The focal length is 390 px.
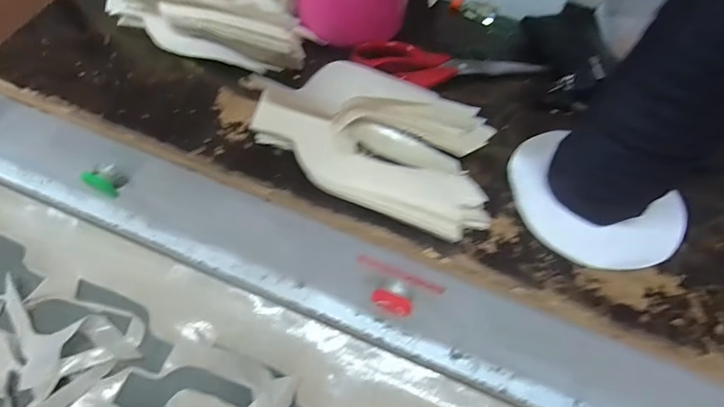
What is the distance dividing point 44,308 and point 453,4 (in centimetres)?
68.0

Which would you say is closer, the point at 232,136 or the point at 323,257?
the point at 232,136

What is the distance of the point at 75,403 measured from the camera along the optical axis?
49.2 cm

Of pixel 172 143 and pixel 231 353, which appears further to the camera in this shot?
pixel 231 353

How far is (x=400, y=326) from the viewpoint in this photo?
46.9cm

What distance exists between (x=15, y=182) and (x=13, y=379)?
0.855 feet

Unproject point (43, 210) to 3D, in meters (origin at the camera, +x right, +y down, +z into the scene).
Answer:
(-0.511, 0.011, 0.630)

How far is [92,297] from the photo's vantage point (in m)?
0.570

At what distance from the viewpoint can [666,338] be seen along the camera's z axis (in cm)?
26.3

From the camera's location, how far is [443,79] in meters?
0.386

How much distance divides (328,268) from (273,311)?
0.458ft

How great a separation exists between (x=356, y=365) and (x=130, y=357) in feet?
0.987

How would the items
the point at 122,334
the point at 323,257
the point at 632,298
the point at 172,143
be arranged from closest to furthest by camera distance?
the point at 632,298 → the point at 172,143 → the point at 323,257 → the point at 122,334

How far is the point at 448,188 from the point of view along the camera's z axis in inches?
11.48

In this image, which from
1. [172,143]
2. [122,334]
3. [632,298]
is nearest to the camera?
[632,298]

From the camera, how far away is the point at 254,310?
565 mm

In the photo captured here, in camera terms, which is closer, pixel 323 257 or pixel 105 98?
pixel 105 98

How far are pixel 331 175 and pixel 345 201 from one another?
0.022m

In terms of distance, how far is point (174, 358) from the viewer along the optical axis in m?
0.528

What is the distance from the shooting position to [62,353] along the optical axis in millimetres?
513

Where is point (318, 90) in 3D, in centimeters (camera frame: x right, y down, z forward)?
(-3.2, -8.3, 28.7)

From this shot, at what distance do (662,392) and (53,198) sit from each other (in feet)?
2.526

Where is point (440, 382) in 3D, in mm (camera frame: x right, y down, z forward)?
(107, 243, 532)
